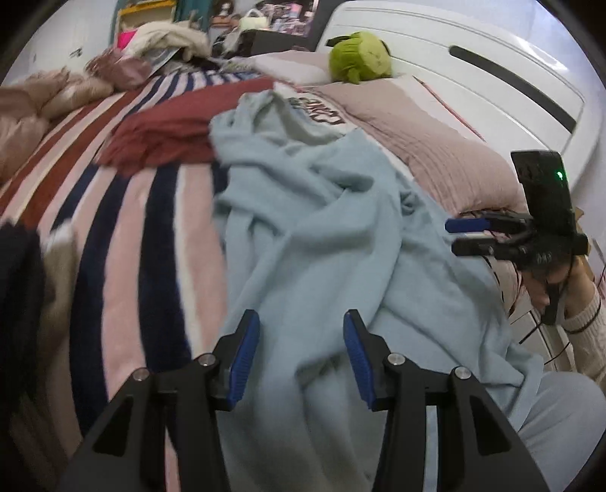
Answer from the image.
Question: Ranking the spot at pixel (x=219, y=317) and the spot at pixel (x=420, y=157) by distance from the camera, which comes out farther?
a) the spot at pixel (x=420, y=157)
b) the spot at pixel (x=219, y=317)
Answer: a

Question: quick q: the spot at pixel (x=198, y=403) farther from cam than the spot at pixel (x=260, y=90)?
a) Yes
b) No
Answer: b

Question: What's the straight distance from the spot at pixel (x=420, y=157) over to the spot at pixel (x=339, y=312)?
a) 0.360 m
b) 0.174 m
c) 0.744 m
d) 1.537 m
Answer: a

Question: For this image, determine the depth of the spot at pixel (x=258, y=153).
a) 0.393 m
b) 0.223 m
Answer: b

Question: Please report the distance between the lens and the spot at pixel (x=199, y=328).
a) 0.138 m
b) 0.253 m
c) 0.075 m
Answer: a

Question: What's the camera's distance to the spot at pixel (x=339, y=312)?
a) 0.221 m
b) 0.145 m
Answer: b

